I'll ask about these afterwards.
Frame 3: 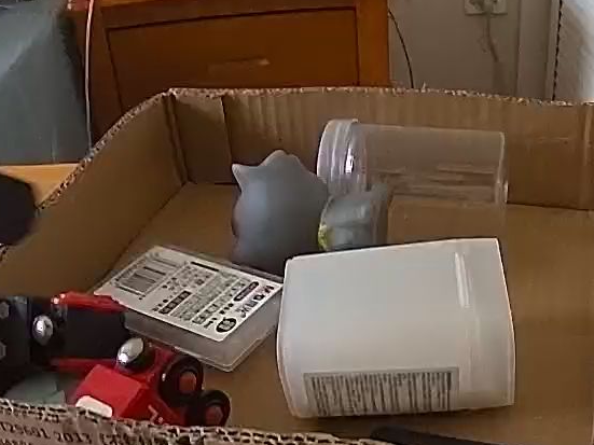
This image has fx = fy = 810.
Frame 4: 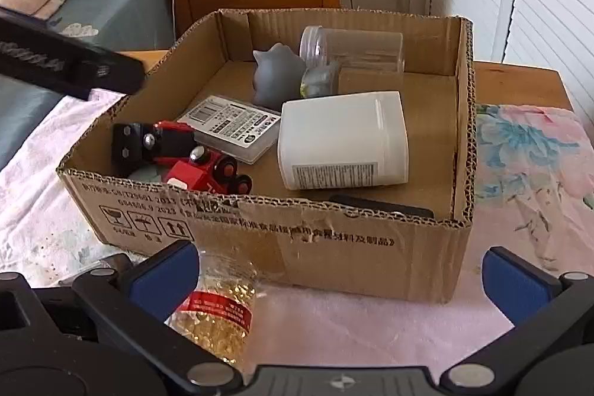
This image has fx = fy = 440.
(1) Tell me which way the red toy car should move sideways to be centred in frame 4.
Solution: right
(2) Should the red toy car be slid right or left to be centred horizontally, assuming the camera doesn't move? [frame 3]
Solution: right
